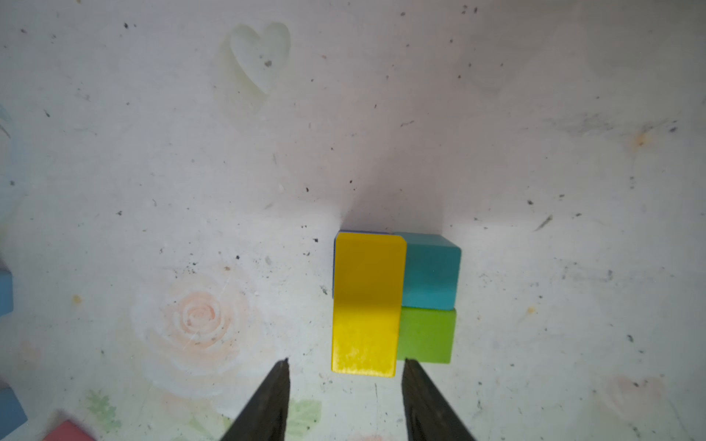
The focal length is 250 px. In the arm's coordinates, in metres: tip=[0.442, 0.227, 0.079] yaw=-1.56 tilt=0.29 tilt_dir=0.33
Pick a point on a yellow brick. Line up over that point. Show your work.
Yellow brick: at (365, 305)
Where the gripper would land: (347, 343)
Error right in the image ≈ 0.007 m
Error up in the image ≈ 0.018 m
Image right, in the arm's axes = (cos(yaw), sin(yaw)) = (cos(-1.56), sin(-1.56)) = (0.011, -1.000)
Image up, in the arm's axes = (-sin(yaw), cos(yaw)) = (1.000, 0.011)
Move = error right · image right + error up · image up = 0.007 · (0.011, -1.000) + 0.018 · (1.000, 0.011) = (0.018, -0.007) m
New position = tip + move = (0.442, 0.227) + (0.018, -0.007) = (0.460, 0.220) m
Length of the move = √(0.018² + (-0.007)²) = 0.019 m
Lined up before the move (within 0.02 m)? 0.019 < 0.02, so yes
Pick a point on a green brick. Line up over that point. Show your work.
Green brick: at (425, 336)
Where the gripper would land: (347, 343)
Error right in the image ≈ 0.038 m
Error up in the image ≈ -0.004 m
Image right, in the arm's axes = (cos(yaw), sin(yaw)) = (cos(-1.56), sin(-1.56)) = (0.011, -1.000)
Image up, in the arm's axes = (-sin(yaw), cos(yaw)) = (1.000, 0.011)
Move = error right · image right + error up · image up = 0.038 · (0.011, -1.000) + (-0.004) · (1.000, 0.011) = (-0.004, -0.038) m
New position = tip + move = (0.442, 0.227) + (-0.004, -0.038) = (0.438, 0.189) m
Length of the move = √((-0.004)² + (-0.038)²) = 0.038 m
Lined up before the move (within 0.02 m)? 0.038 ≥ 0.02, so no
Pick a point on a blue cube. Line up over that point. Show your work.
Blue cube: at (429, 271)
Where the gripper would land: (347, 343)
Error right in the image ≈ 0.038 m
Error up in the image ≈ 0.028 m
Image right, in the arm's axes = (cos(yaw), sin(yaw)) = (cos(-1.56), sin(-1.56)) = (0.011, -1.000)
Image up, in the arm's axes = (-sin(yaw), cos(yaw)) = (1.000, 0.011)
Move = error right · image right + error up · image up = 0.038 · (0.011, -1.000) + 0.028 · (1.000, 0.011) = (0.028, -0.038) m
New position = tip + move = (0.442, 0.227) + (0.028, -0.038) = (0.470, 0.189) m
Length of the move = √(0.028² + (-0.038)²) = 0.047 m
Lined up before the move (within 0.02 m)? 0.047 ≥ 0.02, so no
